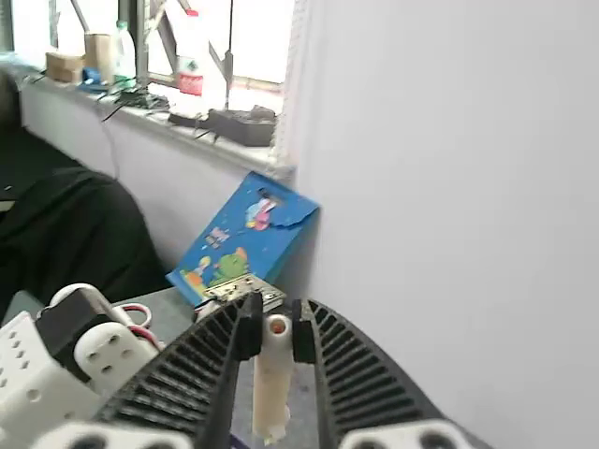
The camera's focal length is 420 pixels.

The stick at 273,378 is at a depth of 0.130 m.
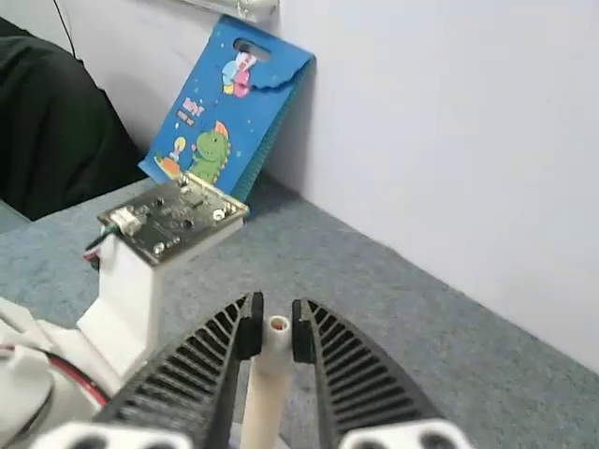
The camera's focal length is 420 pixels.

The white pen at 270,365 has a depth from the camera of 0.126 m.
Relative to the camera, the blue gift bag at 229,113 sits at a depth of 0.591 m.
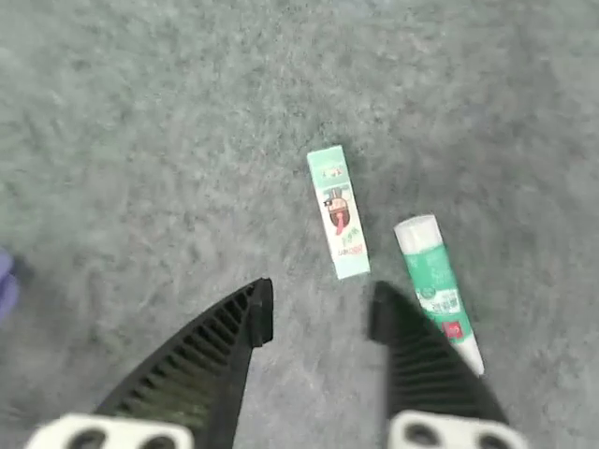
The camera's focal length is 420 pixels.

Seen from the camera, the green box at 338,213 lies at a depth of 0.194 m.
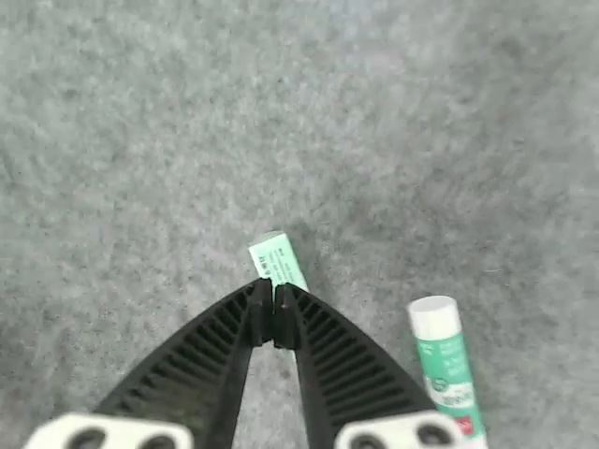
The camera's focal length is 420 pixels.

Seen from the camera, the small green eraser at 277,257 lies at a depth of 0.162 m.
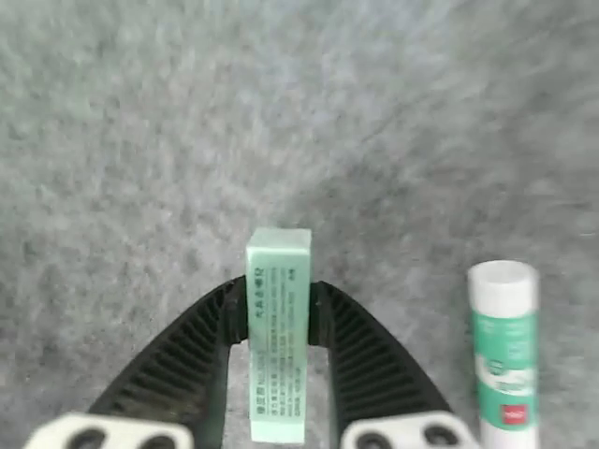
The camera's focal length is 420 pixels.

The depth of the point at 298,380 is 0.125 m.
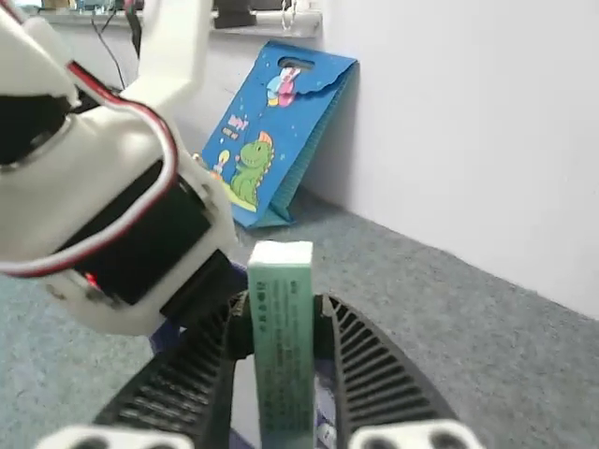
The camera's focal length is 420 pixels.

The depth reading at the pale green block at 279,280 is 0.112 m.
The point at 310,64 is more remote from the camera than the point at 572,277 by 0.163 m.
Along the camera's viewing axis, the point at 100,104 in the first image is 1.309 m out.
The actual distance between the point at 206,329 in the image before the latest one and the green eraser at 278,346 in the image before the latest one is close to 0.025 m.
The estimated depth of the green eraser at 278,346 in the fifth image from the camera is 0.122 m.
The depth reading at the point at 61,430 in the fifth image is 0.068 m.
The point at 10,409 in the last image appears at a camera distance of 0.321 m.
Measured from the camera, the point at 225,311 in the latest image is 0.115 m away.
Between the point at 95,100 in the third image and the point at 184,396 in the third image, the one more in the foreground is the point at 184,396 in the third image.
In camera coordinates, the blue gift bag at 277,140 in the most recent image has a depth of 0.619 m.
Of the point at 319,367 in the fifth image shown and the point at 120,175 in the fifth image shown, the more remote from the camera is the point at 319,367 in the fifth image shown.
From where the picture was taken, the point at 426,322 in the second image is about 0.492 m away.
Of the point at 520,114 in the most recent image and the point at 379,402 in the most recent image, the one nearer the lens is the point at 379,402 in the most recent image.
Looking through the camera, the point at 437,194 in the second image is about 0.508 m away.
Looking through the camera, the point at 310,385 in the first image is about 0.611 m away.
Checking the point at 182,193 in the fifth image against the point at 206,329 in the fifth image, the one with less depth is the point at 206,329 in the fifth image.
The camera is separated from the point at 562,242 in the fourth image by 0.197 m.
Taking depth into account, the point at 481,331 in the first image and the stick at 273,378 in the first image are 0.495 m apart.
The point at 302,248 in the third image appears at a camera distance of 0.210 m.
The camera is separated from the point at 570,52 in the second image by 0.357 m.
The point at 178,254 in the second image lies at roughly 0.132 m from the camera.
